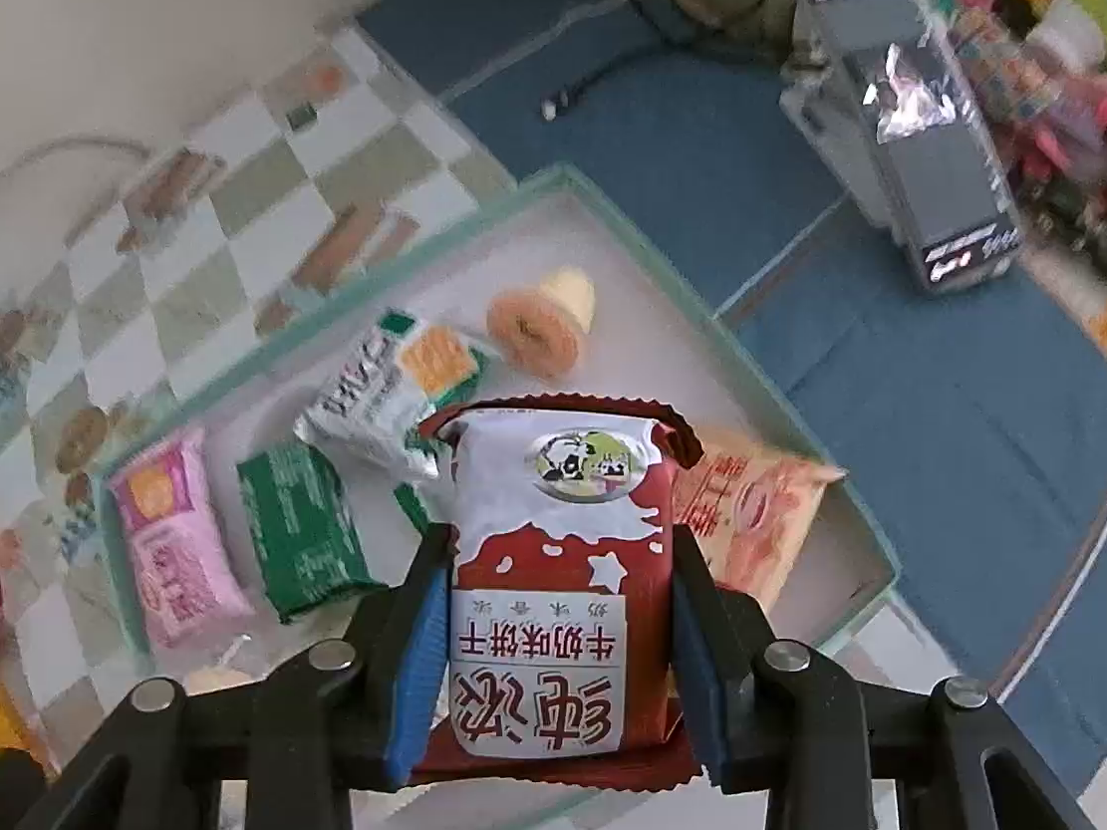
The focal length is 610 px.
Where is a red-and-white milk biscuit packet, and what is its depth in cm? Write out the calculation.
Location: (556, 573)
Opposite edges: (452, 581), (670, 594)
Span in pixels = √((670 − 452)² + (594 − 581)²) = 218 px
Physical span ≈ 3.7 cm
Depth = focal length × physical span ÷ span in pixels = 610 × 3.7 ÷ 218 = 10.4 cm
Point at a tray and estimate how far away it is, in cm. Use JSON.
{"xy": [529, 184], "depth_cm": 27.6}
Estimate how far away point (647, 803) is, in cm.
19.1
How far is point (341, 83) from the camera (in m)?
0.376
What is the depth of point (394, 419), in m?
0.232
